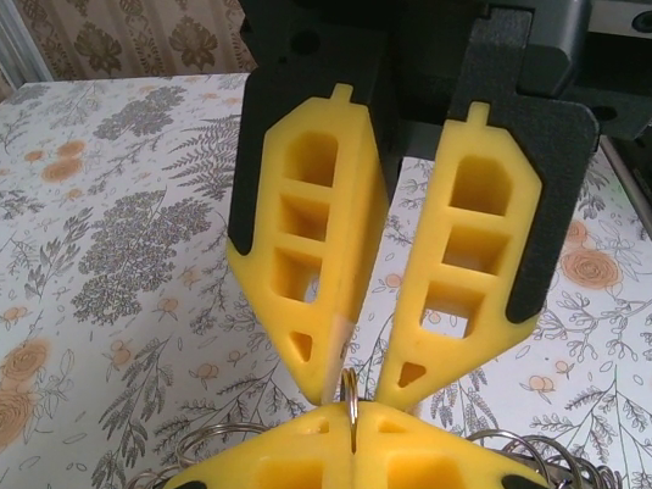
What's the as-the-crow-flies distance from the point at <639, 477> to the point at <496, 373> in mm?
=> 84 mm
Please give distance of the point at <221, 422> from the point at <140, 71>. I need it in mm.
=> 598 mm
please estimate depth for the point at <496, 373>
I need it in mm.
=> 278 mm
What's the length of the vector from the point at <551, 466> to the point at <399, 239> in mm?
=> 192 mm
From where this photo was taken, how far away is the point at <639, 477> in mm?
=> 228 mm
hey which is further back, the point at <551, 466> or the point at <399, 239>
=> The point at <399, 239>
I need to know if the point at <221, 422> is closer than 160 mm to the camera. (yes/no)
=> No
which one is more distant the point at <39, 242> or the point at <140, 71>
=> The point at <140, 71>
